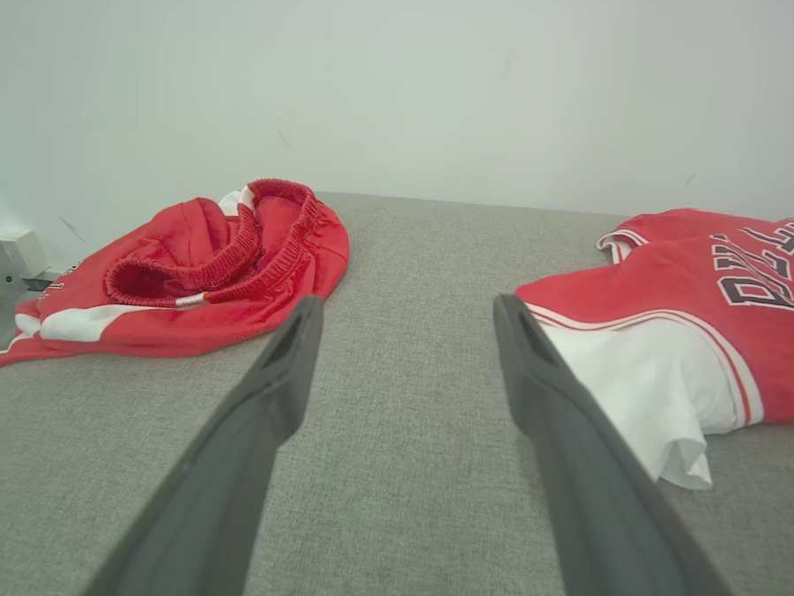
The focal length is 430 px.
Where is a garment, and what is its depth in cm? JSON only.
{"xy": [196, 284], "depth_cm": 29.3}
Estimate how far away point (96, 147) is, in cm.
69.9
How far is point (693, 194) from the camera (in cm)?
58.1
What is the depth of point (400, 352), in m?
0.269
